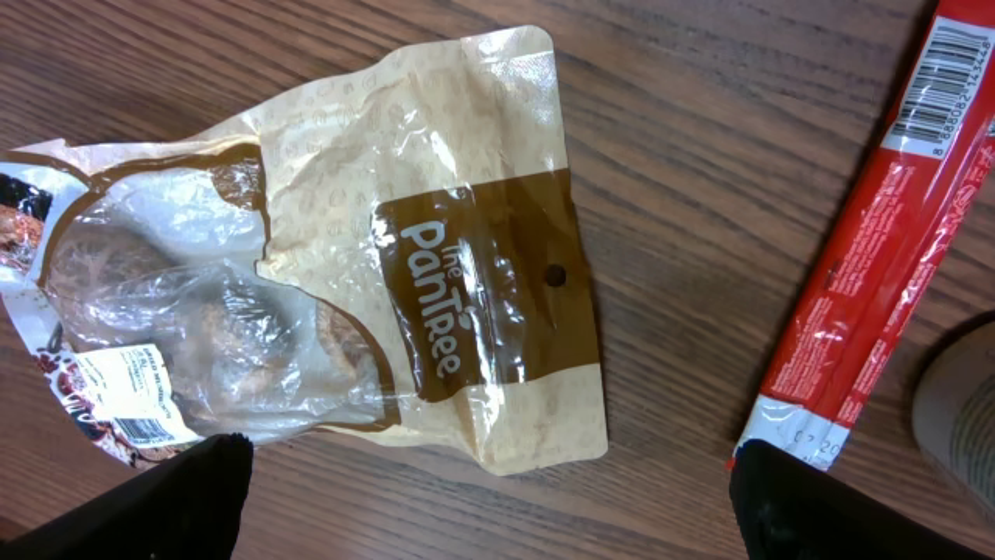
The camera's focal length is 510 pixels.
1. In the wrist camera image, does the gripper need to move up or down to point straight at the packet at column 930, row 161?
Up.
2. Up or down, and how much, to bring the fingers in line with the barcode at column 941, row 92 in the wrist camera picture?
61 mm up.
3. How far back from the lens is the packet at column 930, row 161?
135 mm.
4. What's the lateral misalignment of the barcode at column 941, row 92 relative to the jaws?
117 mm right.
5. what's the forward distance to the barcode at column 941, row 92 from the fingertips along the gripper's axis
68 mm.
6. how far left or right do the fingers have to go to be in line with the packet at column 930, row 161
118 mm right.
